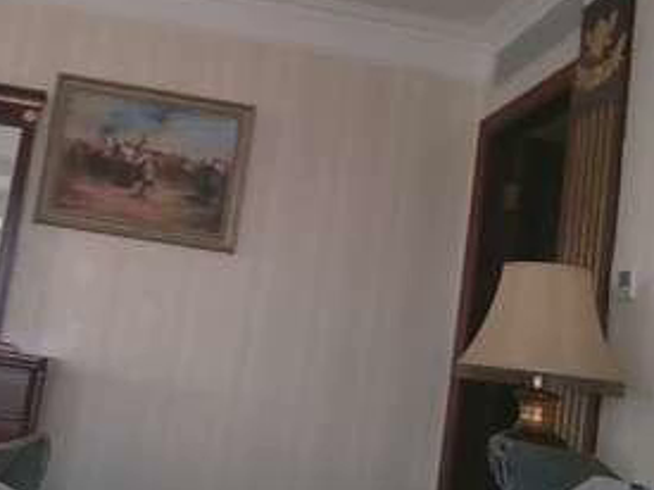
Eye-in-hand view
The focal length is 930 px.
Question: Looking at the framed painting, how wide is it? Measure in meters. Tell me briefly.
Answer: 0.80 m, roughly.

Question: which of the framed painting and the bedside lamp does the camera see from farther away
Tell me briefly.
Answer: The framed painting, by depth.

